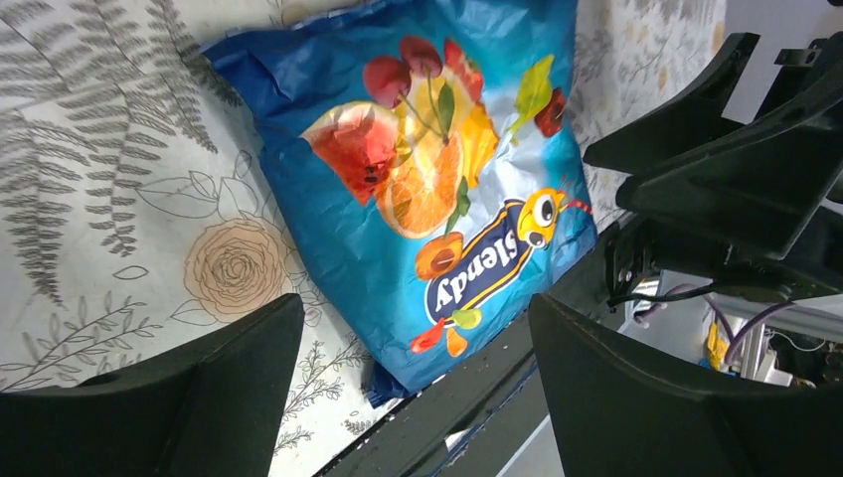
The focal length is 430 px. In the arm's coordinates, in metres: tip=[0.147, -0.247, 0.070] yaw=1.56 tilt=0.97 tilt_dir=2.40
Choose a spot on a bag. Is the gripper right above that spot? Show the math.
Bag: at (438, 190)
Spot straight below the gripper: (359, 276)
Error right in the picture ≈ 0.035 m
Error up in the picture ≈ 0.033 m
Picture right, in the arm's axes = (cos(yaw), sin(yaw)) = (cos(1.56), sin(1.56)) = (0.011, 1.000)
Picture up, in the arm's axes = (-sin(yaw), cos(yaw)) = (-1.000, 0.011)
Move = error right · picture right + error up · picture up = 0.035 · (0.011, 1.000) + 0.033 · (-1.000, 0.011) = (-0.033, 0.035) m
Target = tip + move = (0.147, -0.247) + (-0.033, 0.035) = (0.114, -0.212) m
Distance to move = √((-0.033)² + 0.035²) = 0.048 m
Lined up (within 0.02 m)? 0.048 ≥ 0.02, so no
